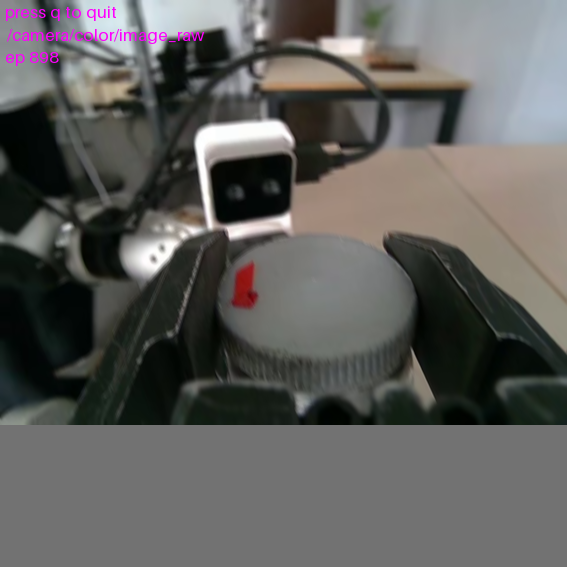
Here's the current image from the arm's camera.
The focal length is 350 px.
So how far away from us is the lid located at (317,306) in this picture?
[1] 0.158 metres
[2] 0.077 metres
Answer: 2
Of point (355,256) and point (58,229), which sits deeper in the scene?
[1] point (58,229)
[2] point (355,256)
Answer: 1
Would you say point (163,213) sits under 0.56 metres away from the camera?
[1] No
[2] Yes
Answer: 2
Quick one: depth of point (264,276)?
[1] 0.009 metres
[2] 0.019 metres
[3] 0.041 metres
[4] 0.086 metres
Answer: 4
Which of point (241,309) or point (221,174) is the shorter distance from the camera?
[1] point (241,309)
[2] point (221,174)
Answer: 1
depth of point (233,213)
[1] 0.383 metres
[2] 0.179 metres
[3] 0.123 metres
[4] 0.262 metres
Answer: 2
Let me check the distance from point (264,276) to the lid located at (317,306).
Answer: 0.016 metres
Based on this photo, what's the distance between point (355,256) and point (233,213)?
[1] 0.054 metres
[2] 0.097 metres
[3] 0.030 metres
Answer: 2
